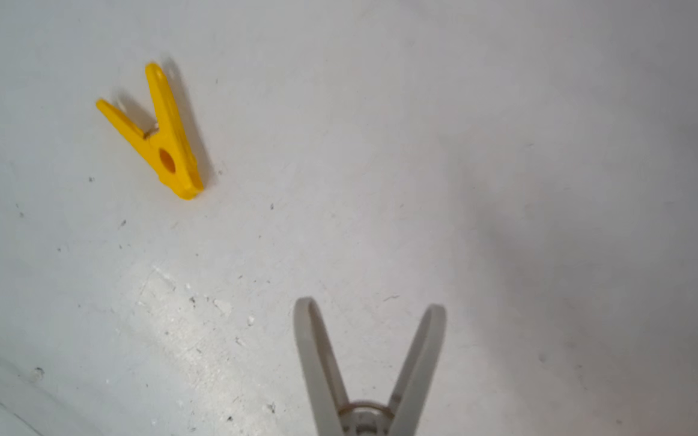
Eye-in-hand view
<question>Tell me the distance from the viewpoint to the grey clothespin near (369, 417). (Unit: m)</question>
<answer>The grey clothespin near (369, 417) sits about 0.087 m away.</answer>
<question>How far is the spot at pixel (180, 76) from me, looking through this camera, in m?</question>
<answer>The depth is 0.190 m.</answer>
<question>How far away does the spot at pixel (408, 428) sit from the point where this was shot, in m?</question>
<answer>I'd estimate 0.086 m.</answer>
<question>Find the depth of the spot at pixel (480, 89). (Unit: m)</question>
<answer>Maybe 0.177 m.</answer>
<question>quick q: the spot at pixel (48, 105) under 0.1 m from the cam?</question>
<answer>no</answer>
